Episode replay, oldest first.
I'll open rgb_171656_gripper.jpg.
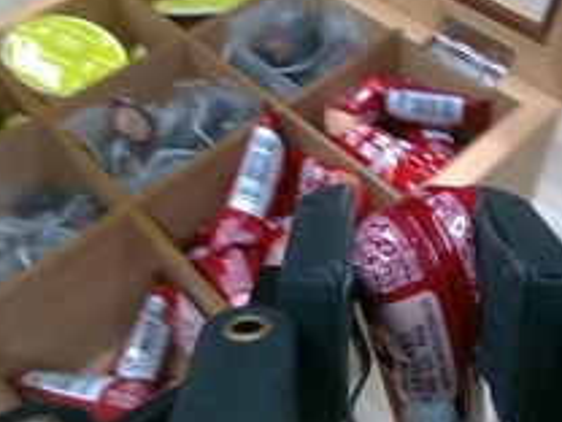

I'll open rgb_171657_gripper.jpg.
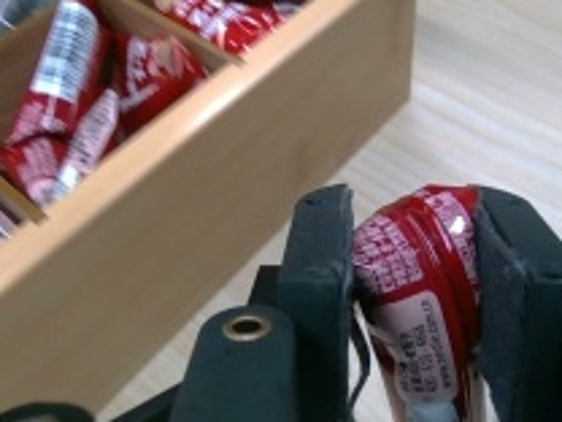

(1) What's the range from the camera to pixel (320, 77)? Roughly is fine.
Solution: 20 centimetres or so.
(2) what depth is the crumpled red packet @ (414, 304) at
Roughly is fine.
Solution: It's 9 centimetres away.
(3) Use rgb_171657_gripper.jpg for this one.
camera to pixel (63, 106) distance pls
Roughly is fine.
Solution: Roughly 19 centimetres from the viewpoint.
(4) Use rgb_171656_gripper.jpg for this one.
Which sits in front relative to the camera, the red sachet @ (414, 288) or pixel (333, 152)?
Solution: The red sachet @ (414, 288) is nearer the lens.
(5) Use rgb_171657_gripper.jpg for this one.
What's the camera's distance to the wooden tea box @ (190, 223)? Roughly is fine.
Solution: 18 centimetres, roughly.
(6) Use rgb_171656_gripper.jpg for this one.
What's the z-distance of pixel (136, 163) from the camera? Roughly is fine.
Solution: Somewhere near 25 centimetres.
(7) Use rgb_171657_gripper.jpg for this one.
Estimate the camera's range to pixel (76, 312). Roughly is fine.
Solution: About 16 centimetres from the camera.
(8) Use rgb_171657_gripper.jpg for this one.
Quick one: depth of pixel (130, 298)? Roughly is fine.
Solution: Looks like 18 centimetres.
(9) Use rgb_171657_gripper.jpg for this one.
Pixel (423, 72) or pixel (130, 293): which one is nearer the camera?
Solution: Pixel (130, 293) is in front.
